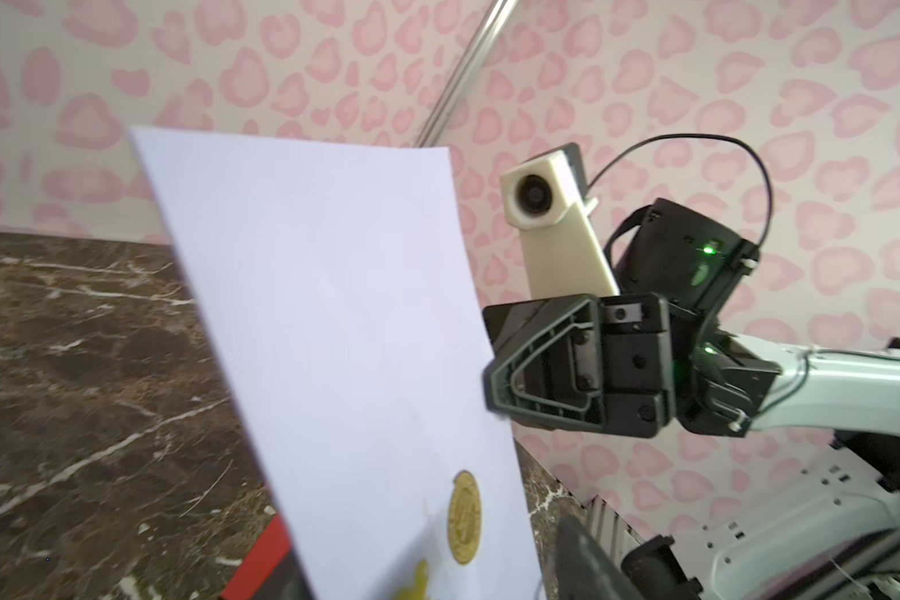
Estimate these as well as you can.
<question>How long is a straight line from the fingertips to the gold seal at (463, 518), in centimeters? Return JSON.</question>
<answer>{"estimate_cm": 3.3}</answer>
